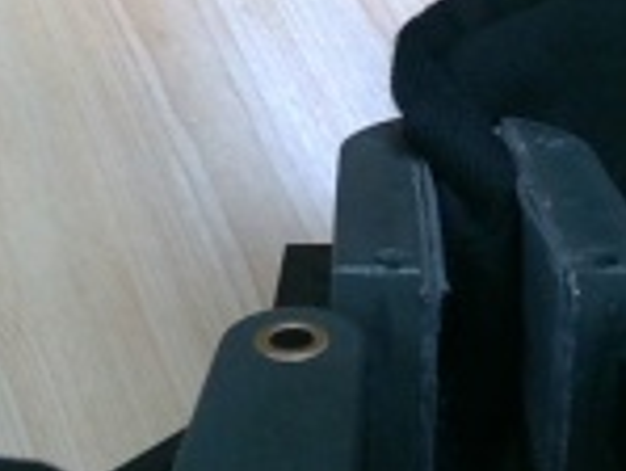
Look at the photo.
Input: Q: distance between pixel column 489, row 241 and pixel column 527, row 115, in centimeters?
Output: Roughly 3.5 centimeters.
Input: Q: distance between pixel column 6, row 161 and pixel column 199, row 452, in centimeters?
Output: Roughly 21.3 centimeters.
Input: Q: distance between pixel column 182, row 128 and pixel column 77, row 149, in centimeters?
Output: Roughly 2.9 centimeters.
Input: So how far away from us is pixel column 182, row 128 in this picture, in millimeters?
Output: Roughly 263 millimeters from the viewpoint.
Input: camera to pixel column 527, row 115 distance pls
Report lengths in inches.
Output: Close to 5.0 inches.
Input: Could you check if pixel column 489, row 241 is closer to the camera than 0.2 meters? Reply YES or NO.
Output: YES.
